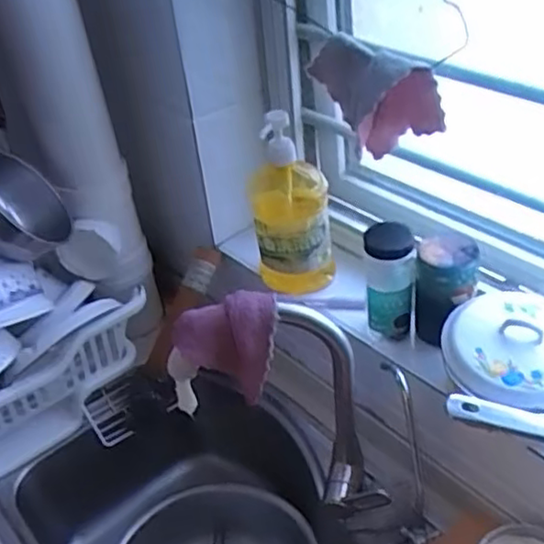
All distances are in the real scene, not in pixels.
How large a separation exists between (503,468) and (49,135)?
0.935 m

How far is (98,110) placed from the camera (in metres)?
1.114

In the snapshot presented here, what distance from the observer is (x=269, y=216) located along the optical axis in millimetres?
926

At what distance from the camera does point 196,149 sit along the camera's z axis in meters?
1.067

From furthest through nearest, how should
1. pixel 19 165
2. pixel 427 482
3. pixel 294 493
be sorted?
pixel 294 493 → pixel 19 165 → pixel 427 482

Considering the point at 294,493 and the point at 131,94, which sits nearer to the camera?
the point at 131,94

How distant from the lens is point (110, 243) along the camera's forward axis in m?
1.028

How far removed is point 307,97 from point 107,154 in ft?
1.448

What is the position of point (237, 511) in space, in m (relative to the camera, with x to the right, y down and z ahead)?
(-0.055, 0.380, 1.039)

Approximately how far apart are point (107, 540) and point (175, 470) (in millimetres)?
156

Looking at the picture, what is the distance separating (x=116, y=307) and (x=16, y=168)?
242 millimetres

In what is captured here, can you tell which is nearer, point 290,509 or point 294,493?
point 290,509

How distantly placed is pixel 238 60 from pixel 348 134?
195mm

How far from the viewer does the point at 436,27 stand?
769 mm

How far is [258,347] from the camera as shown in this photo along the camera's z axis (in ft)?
2.220

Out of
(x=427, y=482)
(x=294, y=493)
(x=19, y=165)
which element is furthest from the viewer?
(x=294, y=493)

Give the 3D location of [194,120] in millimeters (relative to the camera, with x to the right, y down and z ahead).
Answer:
(-112, -218, 975)

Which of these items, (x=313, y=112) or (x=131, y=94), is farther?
(x=131, y=94)

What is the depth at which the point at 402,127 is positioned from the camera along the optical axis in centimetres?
79.1

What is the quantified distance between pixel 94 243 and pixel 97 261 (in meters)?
0.036

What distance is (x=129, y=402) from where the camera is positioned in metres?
1.025

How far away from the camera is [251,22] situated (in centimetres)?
91.5

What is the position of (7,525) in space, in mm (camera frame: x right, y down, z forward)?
(-380, 364, 936)
